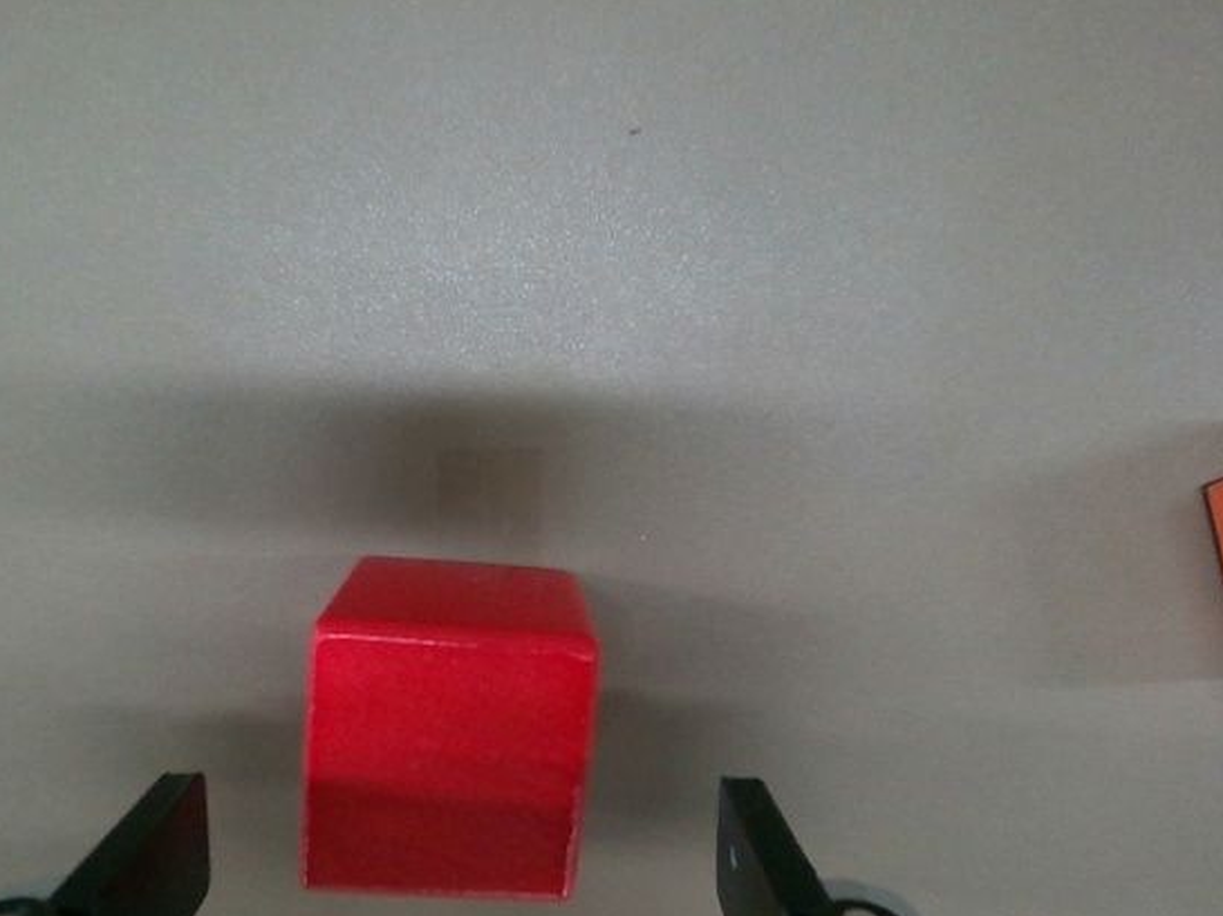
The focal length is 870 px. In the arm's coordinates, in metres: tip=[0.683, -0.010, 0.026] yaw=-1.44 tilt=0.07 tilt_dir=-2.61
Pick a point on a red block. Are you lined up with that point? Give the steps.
Red block: pixel (451, 717)
Going straight down, the gripper lands at: (465, 797)
Gap right in the image ≈ 0.000 m
Gap up in the image ≈ 0.028 m
Image right, in the arm's axes = (cos(yaw), sin(yaw)) = (cos(-1.44), sin(-1.44)) = (0.130, -0.991)
Image up, in the arm's axes = (-sin(yaw), cos(yaw)) = (0.991, 0.130)
Move = gap right × image right + gap up × image up = 0.000 × (0.130, -0.991) + 0.028 × (0.991, 0.130) = (0.028, 0.004) m
New position = tip + move = (0.683, -0.010) + (0.028, 0.004) = (0.711, -0.006) m
Distance to move = √(0.028² + 0.004²) = 0.028 m
Lined up (within 0.02 m)? 0.028 ≥ 0.02, so no
